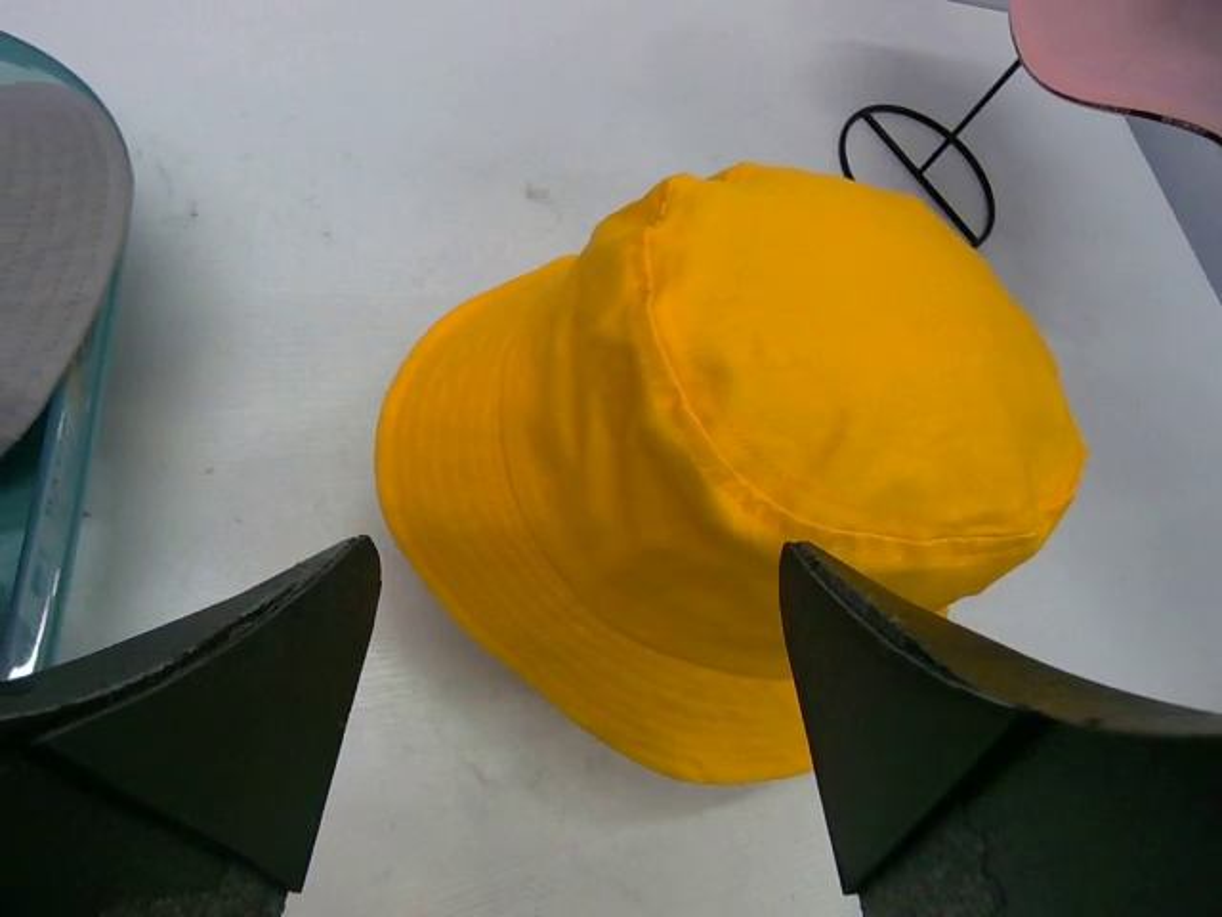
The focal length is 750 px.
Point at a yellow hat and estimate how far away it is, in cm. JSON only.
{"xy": [774, 358], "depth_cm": 18.3}
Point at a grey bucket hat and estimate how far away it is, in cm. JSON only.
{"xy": [65, 167], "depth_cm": 26.1}
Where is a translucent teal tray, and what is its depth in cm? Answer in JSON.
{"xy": [44, 469], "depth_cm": 25.7}
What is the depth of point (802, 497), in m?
0.180
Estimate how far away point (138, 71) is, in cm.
41.1
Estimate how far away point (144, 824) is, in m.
0.074
